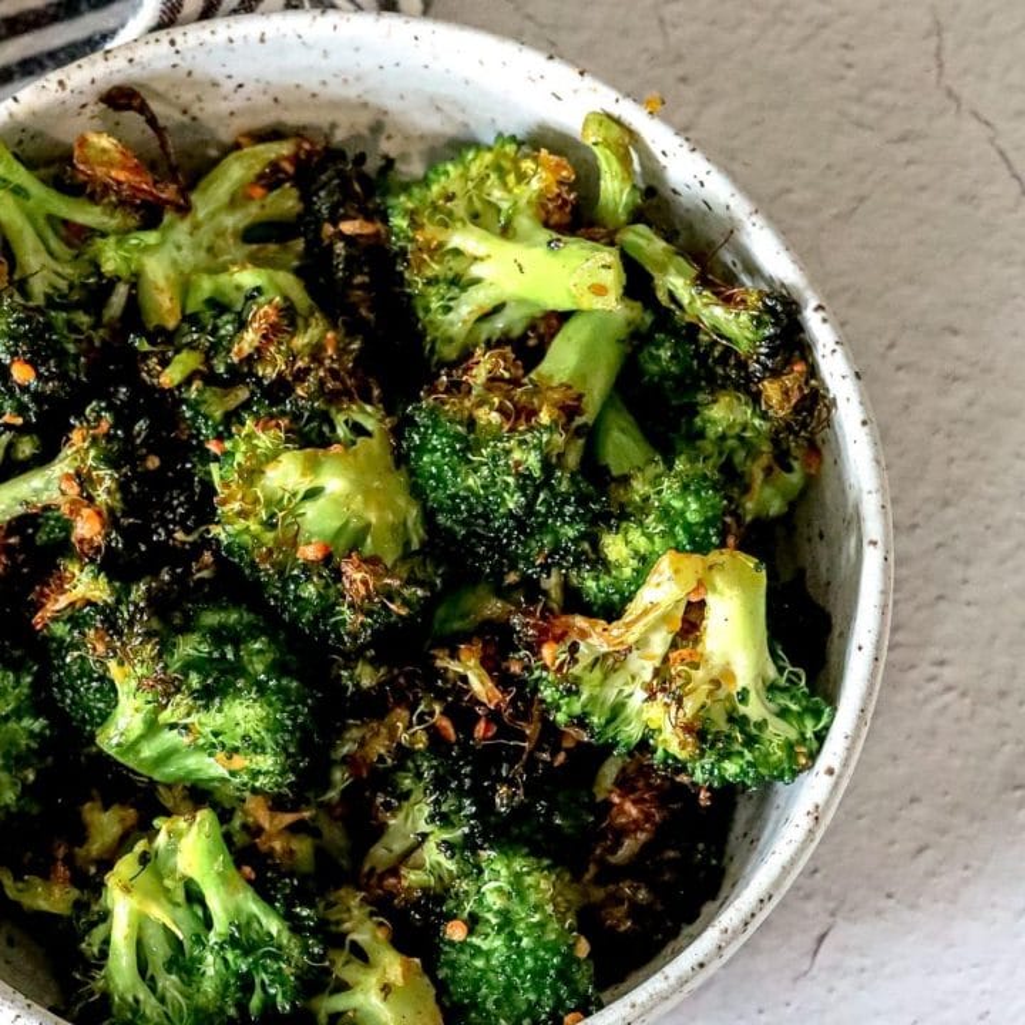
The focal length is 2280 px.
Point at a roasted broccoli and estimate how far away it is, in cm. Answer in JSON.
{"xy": [688, 675], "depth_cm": 38.1}
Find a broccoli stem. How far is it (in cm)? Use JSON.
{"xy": [543, 266], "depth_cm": 39.2}
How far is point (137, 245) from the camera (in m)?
0.398
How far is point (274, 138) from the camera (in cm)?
42.0
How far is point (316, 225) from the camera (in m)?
0.412
